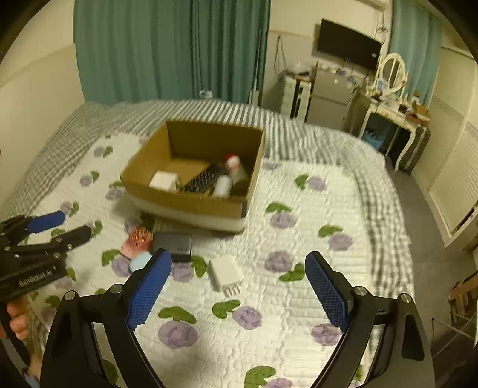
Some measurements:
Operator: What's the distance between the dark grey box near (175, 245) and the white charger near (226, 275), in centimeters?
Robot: 9.5 cm
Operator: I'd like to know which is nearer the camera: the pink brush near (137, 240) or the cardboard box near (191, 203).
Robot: the cardboard box
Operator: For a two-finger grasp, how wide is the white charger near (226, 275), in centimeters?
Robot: 4.0 cm
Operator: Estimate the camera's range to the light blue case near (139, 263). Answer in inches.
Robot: 10.0 in
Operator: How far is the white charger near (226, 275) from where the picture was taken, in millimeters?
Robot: 262 mm
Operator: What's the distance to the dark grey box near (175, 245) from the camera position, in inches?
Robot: 11.1 in
